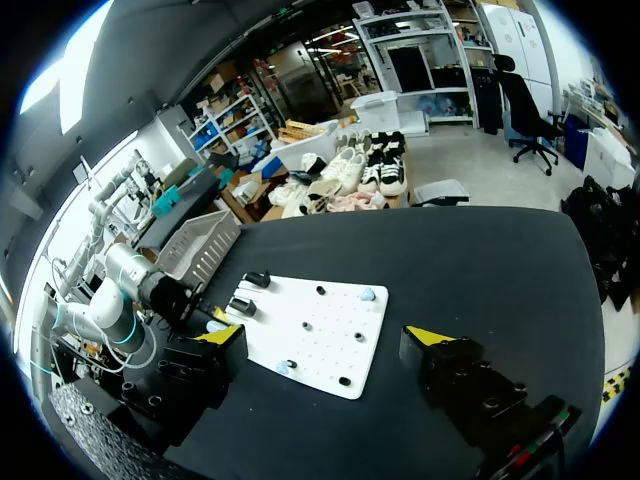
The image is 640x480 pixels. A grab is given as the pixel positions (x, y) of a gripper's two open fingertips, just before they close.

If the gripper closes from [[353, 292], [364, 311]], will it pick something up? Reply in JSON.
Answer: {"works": false, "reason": "slips"}

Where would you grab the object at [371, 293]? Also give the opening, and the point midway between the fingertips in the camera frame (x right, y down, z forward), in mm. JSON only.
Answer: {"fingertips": [[361, 283], [375, 311]], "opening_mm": 52, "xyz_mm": [61, 63, 284]}

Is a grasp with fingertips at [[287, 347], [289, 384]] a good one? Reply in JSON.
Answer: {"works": true}

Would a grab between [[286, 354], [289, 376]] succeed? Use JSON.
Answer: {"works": true}

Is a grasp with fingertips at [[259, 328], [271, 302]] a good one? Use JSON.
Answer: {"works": false, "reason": "misses"}

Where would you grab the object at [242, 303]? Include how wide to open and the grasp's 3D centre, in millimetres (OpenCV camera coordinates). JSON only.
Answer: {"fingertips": [[234, 323], [253, 293]], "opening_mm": 68, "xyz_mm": [-148, 105, 357]}

